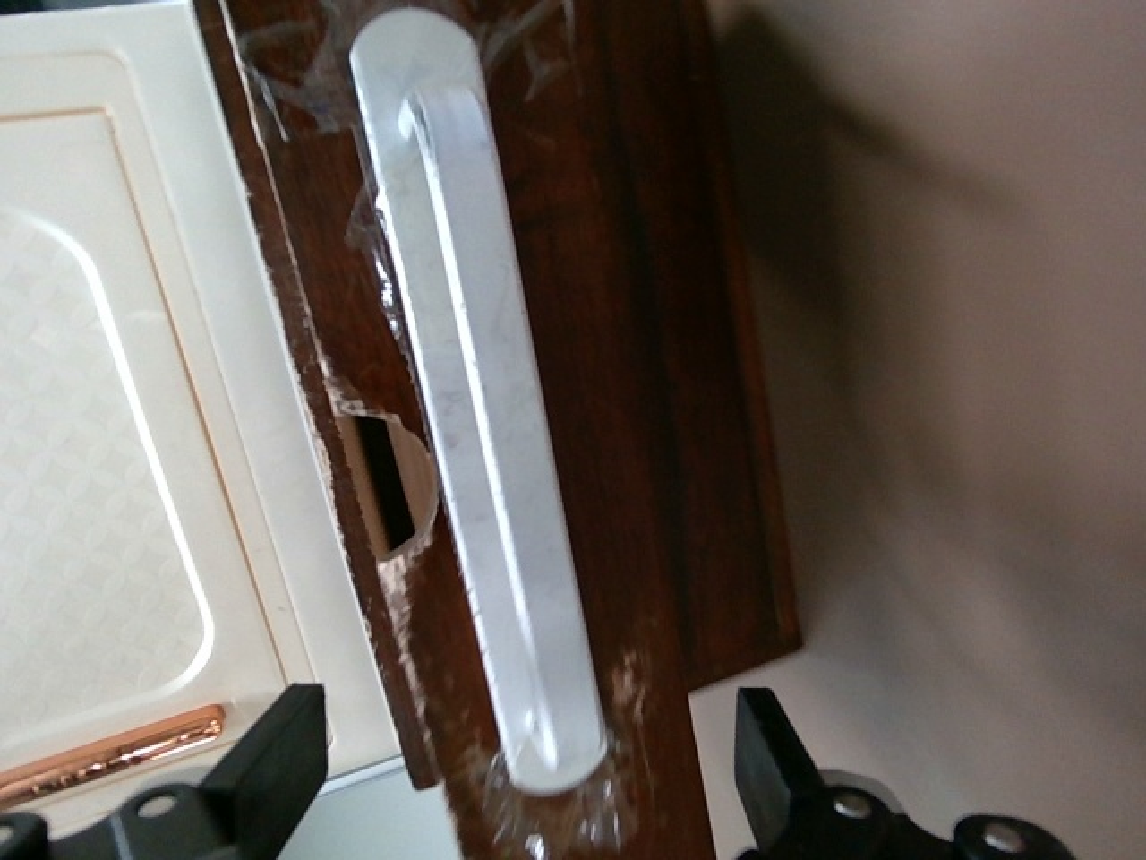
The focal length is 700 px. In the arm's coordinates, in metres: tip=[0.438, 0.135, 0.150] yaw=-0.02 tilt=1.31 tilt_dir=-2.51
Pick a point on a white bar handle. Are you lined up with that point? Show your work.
White bar handle: at (484, 412)
Going straight down, the gripper lands at: (1058, 488)
Gap right in the image ≈ -0.045 m
Gap up in the image ≈ 0.039 m
Image right, in the arm's axes = (cos(yaw), sin(yaw)) = (cos(-0.02), sin(-0.02)) = (1.000, -0.020)
Image up, in the arm's axes = (-sin(yaw), cos(yaw)) = (0.020, 1.000)
Move = gap right × image right + gap up × image up = -0.045 × (1.000, -0.020) + 0.039 × (0.020, 1.000) = (-0.044, 0.040) m
Goal = tip + move = (0.438, 0.135) + (-0.044, 0.040) = (0.394, 0.175) m
Distance to move = √((-0.044)² + 0.040²) = 0.059 m
Lined up (within 0.02 m)? 0.059 ≥ 0.02, so no
